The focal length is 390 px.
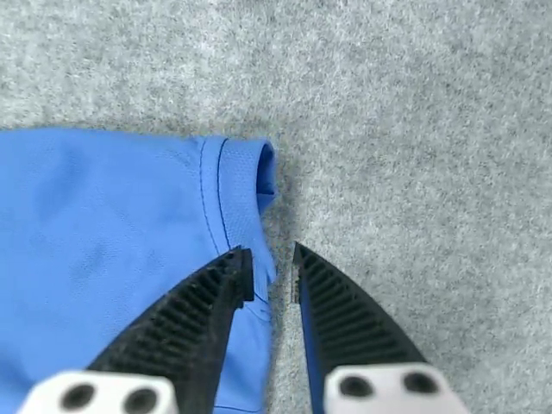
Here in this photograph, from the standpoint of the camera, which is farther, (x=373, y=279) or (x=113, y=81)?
(x=373, y=279)

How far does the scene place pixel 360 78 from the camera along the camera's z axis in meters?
0.194

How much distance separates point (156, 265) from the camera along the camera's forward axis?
186 mm

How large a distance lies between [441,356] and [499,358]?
37mm

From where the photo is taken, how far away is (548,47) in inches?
7.83

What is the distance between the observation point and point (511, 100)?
20.3 centimetres

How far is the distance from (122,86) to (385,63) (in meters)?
0.128

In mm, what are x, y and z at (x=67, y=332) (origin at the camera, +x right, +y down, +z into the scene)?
(-100, 64, 193)

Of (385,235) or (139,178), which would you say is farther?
(385,235)

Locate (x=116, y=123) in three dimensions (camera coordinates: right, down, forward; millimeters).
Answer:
(-75, -38, 190)

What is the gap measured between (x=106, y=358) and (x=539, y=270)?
0.234m

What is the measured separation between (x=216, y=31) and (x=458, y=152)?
136mm

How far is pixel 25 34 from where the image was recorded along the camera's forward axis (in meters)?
0.180

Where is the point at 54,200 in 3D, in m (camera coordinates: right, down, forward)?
(-0.103, -0.001, 0.187)

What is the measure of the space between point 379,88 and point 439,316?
0.132 metres

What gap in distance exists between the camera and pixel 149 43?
183 mm

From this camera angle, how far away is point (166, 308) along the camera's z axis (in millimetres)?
100

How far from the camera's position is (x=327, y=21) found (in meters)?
0.187

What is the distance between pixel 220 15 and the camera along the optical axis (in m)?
0.182
